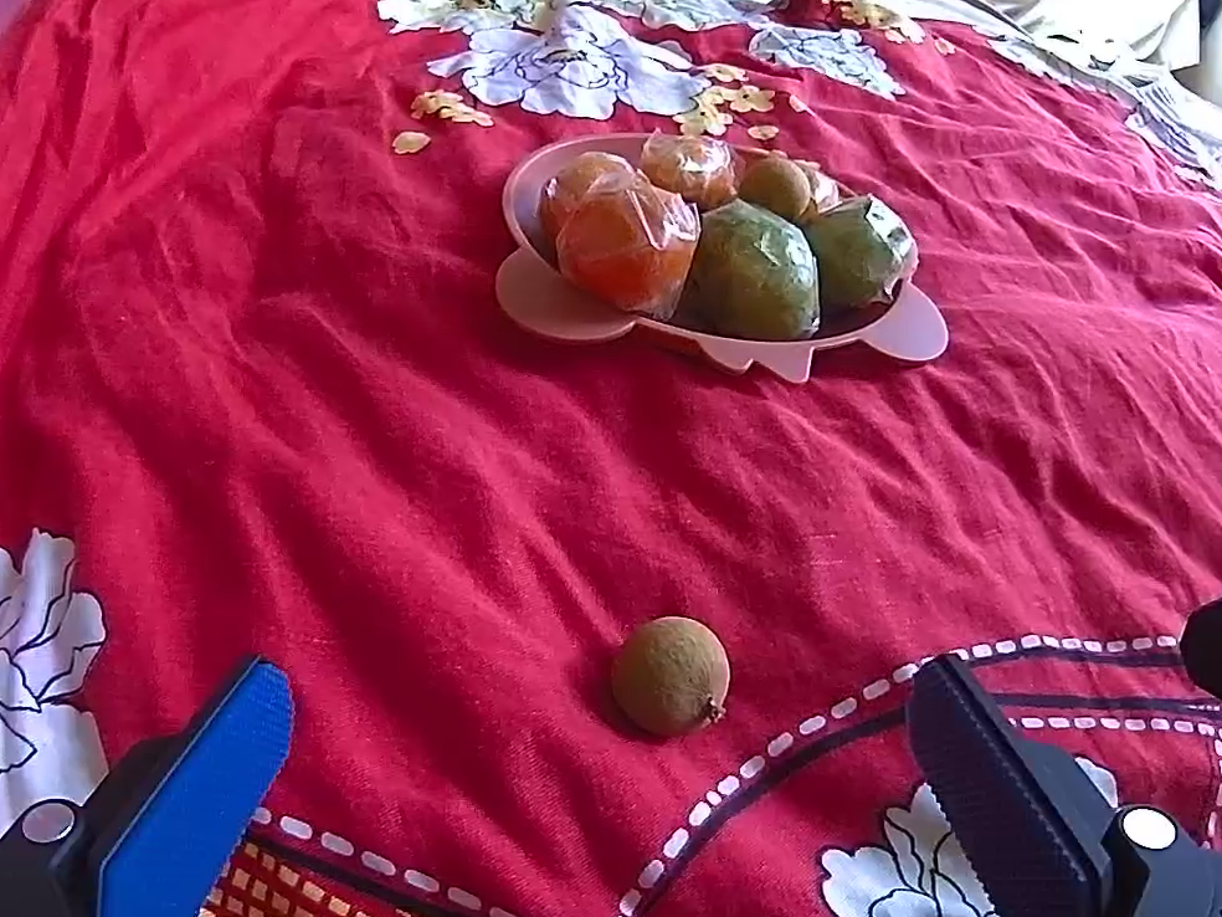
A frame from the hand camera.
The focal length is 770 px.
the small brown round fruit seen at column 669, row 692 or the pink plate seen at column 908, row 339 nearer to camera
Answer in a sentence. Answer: Checking the small brown round fruit seen at column 669, row 692 against the pink plate seen at column 908, row 339, the one with less depth is the small brown round fruit.
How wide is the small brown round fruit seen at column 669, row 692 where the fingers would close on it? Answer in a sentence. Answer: Side to side, the width of the small brown round fruit seen at column 669, row 692 is about 2.8 centimetres.
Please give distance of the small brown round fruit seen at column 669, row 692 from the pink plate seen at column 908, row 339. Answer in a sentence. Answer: The pink plate seen at column 908, row 339 lies at a distance from the small brown round fruit seen at column 669, row 692 of about 15.8 centimetres.
